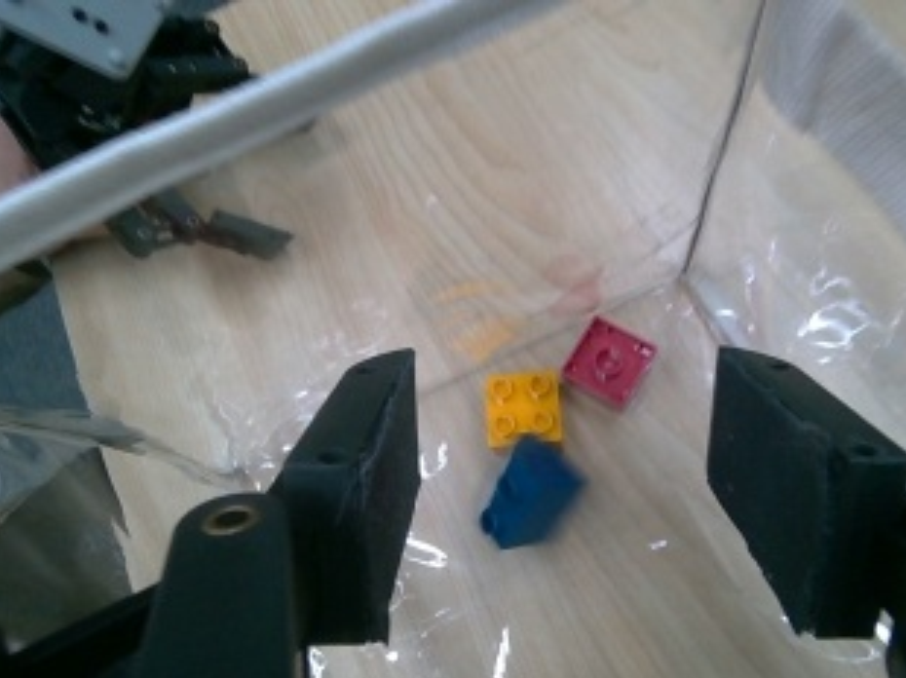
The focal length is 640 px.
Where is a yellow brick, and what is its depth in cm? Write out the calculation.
Pixel: (527, 404)
Edge pixels: (483, 413), (558, 404)
Size in the image = sqrt((558 - 483)^2 + (413 - 404)^2) = 76 px
Physical size: about 3.2 cm
Depth = focal length * physical size / size in the image = 640 * 3.2 / 76 = 26.9 cm
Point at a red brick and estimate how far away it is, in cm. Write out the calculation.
Pixel: (609, 357)
Edge pixels: (577, 346), (639, 380)
Size in the image = sqrt((639 - 577)^2 + (380 - 346)^2) = 71 px
Physical size: about 3.1 cm
Depth = focal length * physical size / size in the image = 640 * 3.1 / 71 = 27.9 cm
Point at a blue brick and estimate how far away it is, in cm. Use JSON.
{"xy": [530, 492], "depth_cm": 25.6}
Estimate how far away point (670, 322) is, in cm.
29.6
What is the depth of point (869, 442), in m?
0.07
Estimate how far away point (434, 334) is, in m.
0.31
